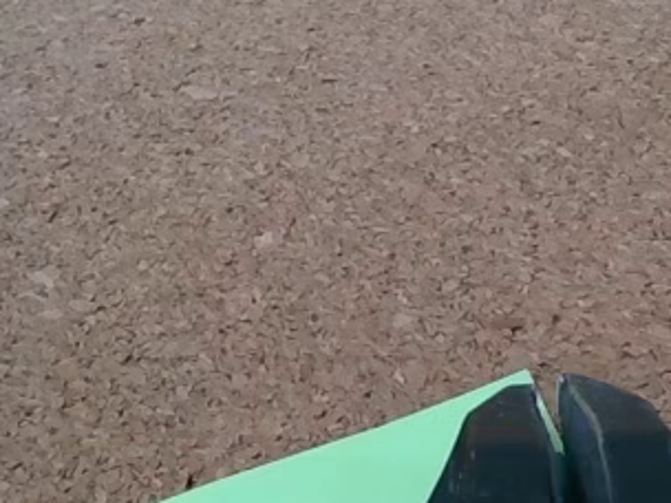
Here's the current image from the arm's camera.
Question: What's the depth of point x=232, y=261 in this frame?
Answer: approx. 14.2 centimeters

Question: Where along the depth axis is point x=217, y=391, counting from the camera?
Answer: approx. 12.4 centimeters

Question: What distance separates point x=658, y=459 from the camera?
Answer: approx. 7.3 centimeters

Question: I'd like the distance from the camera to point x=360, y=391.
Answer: approx. 11.9 centimeters

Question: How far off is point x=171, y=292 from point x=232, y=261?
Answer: approx. 1.1 centimeters

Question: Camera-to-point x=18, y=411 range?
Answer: approx. 13.0 centimeters

